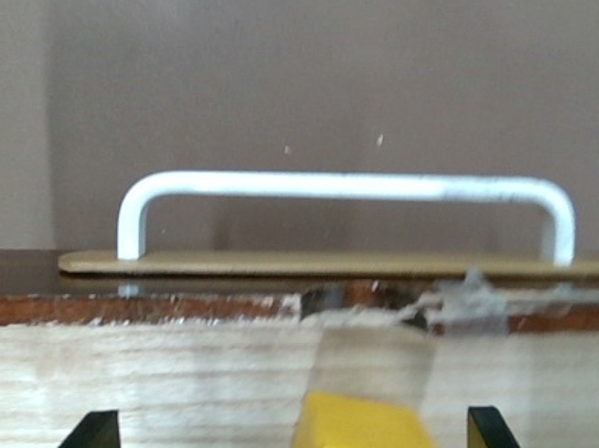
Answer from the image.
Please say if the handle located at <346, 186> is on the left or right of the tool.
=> right
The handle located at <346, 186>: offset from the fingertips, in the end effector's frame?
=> right 0.6in; up 2.4in; forward 1.9in
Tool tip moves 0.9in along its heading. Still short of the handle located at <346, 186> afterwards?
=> yep
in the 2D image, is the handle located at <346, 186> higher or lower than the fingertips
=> higher
